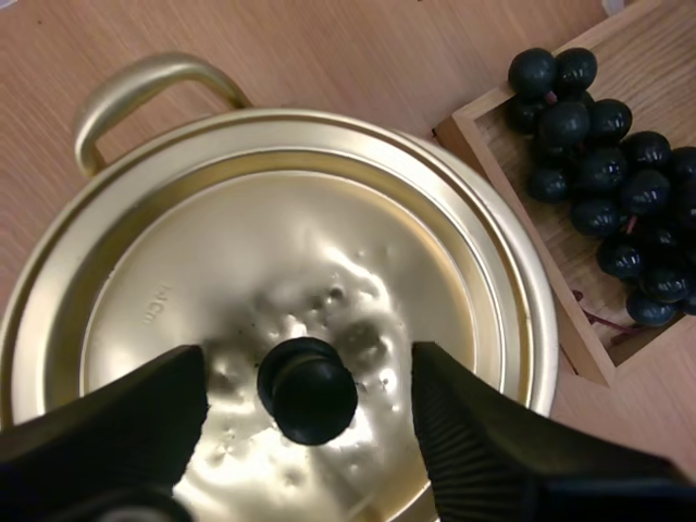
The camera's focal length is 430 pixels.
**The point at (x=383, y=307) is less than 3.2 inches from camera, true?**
no

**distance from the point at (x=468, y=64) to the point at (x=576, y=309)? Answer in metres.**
I'd say 0.141 metres.

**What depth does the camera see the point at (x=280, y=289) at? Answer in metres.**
That's 0.139 metres.

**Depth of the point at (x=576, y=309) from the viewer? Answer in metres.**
Roughly 0.213 metres.

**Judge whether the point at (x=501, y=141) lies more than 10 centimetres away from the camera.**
yes

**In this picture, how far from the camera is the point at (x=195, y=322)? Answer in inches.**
Maybe 5.3 inches.

